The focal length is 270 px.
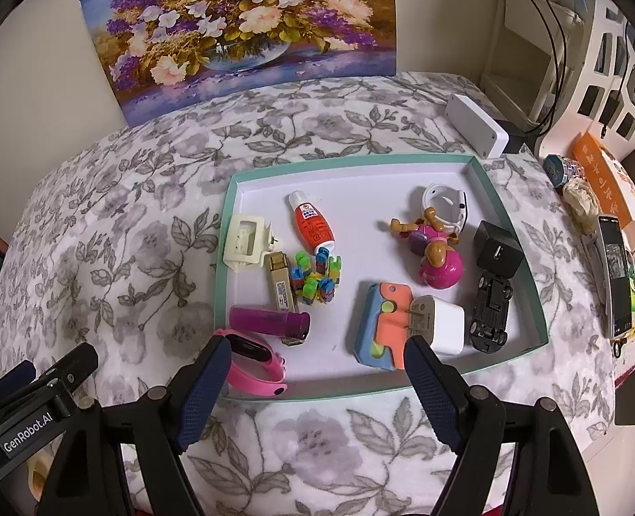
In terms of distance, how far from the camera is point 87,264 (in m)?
0.285

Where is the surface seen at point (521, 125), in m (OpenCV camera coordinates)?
(0.403, -0.267, 0.364)

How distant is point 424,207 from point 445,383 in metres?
0.205

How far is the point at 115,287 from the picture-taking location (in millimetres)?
262

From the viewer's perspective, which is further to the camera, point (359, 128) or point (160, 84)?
point (160, 84)

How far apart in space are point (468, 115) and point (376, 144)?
0.151m

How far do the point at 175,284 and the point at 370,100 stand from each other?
388mm

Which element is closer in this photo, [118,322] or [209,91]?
[118,322]

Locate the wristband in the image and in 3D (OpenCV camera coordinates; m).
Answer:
(256, 367), at (-0.052, 0.093, 0.210)

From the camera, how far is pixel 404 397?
189mm

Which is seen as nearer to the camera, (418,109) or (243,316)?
(243,316)

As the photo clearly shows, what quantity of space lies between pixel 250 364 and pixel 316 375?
5.8cm

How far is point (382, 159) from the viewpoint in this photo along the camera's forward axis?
0.277 m

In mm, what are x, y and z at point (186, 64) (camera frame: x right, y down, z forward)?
(-249, -373, 366)

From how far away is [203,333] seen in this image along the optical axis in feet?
0.753

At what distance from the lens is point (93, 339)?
23.2 cm

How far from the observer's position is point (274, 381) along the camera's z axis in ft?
0.579

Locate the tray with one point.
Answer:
[375,223]

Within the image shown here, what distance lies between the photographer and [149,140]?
400 millimetres
